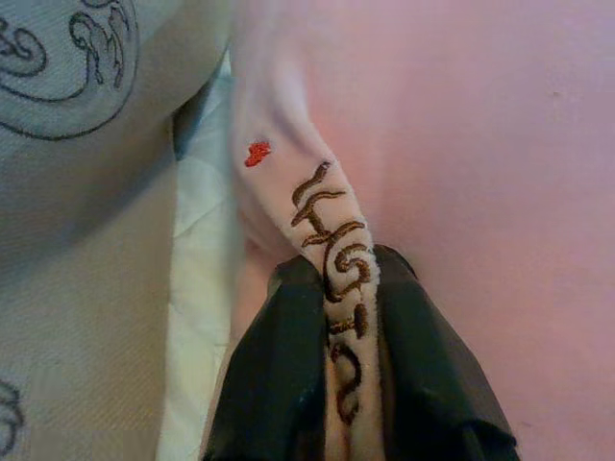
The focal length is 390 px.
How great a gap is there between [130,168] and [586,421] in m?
0.190

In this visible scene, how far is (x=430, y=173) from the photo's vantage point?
10.3cm

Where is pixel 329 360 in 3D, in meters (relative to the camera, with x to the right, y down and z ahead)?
(0.004, 0.025, 0.075)

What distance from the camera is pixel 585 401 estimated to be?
3.11 inches

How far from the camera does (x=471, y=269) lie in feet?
0.303

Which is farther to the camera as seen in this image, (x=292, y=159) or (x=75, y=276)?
(x=75, y=276)

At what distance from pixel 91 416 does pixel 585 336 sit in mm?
152

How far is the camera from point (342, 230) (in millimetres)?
88

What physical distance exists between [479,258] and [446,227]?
0.011 metres

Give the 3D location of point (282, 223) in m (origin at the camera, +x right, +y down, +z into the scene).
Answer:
(-0.006, -0.002, 0.097)

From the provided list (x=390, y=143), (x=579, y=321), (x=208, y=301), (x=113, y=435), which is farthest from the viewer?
(x=208, y=301)

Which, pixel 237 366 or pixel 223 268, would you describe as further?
pixel 223 268

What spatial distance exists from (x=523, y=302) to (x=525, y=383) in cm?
1.7

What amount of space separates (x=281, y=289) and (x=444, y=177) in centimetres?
5.5

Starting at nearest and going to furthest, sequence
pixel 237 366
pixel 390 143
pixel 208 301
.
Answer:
pixel 237 366
pixel 390 143
pixel 208 301

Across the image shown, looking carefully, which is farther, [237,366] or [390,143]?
[390,143]

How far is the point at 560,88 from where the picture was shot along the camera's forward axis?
10.5 centimetres

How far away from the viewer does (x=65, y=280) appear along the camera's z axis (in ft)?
0.494

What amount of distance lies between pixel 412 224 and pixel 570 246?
0.036 metres

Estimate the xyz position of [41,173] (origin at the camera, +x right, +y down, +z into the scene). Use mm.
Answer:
(-90, -20, 132)

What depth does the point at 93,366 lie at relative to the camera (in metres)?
0.148

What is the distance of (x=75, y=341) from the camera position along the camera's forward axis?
0.478 ft

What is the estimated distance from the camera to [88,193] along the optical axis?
15.9 cm
